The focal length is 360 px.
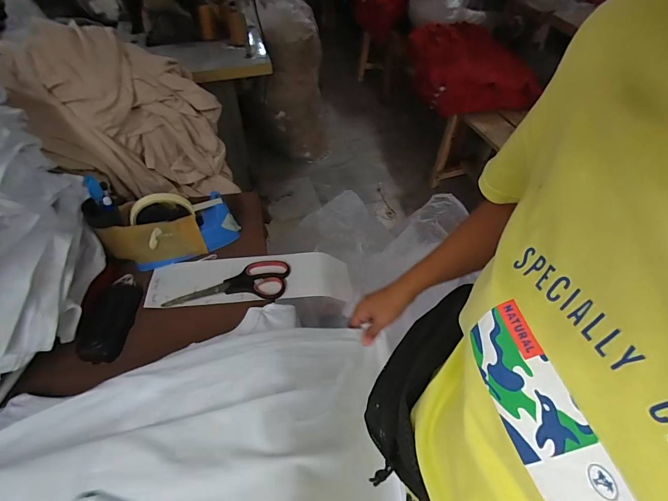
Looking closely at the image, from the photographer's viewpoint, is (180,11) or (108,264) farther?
(180,11)

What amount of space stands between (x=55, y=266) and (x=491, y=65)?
1.974 m

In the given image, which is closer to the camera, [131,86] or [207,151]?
[131,86]

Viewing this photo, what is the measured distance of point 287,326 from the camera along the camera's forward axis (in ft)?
1.657

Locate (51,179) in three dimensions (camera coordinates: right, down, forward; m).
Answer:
(-0.364, -0.092, 0.465)

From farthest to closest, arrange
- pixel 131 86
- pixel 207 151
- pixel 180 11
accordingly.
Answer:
pixel 180 11 > pixel 207 151 > pixel 131 86

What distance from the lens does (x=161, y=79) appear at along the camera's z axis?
66.0cm

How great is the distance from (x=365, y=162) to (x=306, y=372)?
1.765 metres

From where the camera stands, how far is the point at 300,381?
0.461 m

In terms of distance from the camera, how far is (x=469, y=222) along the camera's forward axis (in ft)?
1.618

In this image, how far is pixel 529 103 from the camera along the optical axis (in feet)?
5.006

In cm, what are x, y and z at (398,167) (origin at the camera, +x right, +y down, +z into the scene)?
(37.5, -48.4, 209.3)

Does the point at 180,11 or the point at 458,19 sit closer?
the point at 180,11

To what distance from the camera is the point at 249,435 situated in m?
0.392

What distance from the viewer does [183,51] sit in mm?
1229

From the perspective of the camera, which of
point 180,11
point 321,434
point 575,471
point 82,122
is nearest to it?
point 575,471

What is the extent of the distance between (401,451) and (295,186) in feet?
5.502

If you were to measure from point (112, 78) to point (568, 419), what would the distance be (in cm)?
73.2

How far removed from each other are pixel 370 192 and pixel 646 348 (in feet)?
5.935

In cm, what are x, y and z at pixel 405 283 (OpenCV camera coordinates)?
(10.5, 4.8, 53.0)

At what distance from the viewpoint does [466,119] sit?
1554mm

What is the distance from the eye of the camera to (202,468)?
0.361m

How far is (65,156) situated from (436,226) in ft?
2.617
